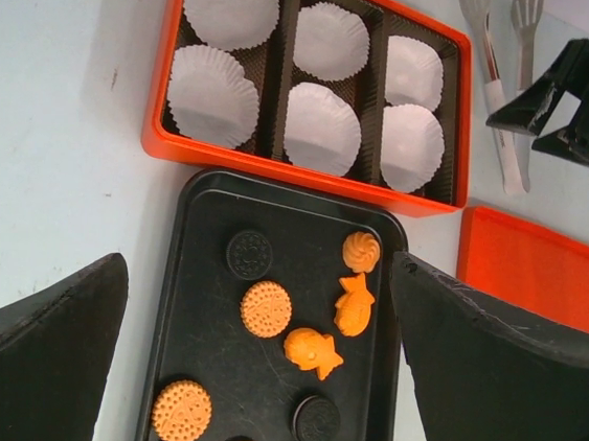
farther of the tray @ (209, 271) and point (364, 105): point (364, 105)
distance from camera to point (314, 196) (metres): 0.421
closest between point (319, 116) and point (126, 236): point (126, 236)
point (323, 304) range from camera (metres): 0.439
